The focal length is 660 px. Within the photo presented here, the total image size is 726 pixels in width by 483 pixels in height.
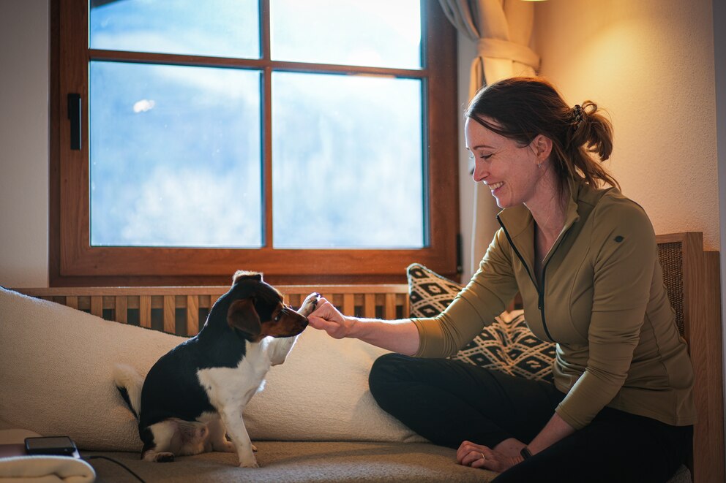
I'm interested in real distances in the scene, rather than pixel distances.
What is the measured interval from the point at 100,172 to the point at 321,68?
2.89 feet

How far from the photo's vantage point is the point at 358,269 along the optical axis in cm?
247

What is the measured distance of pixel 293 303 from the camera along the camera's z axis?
2.15 m

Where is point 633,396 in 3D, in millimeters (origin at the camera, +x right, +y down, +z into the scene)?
(586, 336, 1435)

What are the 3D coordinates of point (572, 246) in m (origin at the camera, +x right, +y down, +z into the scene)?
(0.48, 0.01, 1.50)

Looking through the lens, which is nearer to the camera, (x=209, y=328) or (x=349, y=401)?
(x=209, y=328)

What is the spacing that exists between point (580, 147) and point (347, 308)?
38.3 inches

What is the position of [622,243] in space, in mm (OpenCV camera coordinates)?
(547, 5, 1395)

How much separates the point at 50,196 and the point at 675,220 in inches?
75.8

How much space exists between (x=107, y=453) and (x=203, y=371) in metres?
0.38

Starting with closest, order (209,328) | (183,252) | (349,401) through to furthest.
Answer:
(209,328) → (349,401) → (183,252)

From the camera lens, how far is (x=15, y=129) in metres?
2.12

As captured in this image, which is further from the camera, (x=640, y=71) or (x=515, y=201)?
(x=640, y=71)

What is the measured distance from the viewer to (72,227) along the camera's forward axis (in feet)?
7.23

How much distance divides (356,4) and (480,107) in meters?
1.20

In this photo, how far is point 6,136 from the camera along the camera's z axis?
211 cm

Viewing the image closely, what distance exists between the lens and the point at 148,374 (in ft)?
5.25

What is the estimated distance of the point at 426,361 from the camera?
1752 millimetres

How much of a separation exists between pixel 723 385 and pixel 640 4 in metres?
1.10

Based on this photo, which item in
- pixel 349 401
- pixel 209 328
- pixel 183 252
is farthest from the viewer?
pixel 183 252

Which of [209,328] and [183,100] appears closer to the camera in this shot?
[209,328]

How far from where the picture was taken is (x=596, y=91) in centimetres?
215

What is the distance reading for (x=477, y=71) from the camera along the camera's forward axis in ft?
7.74
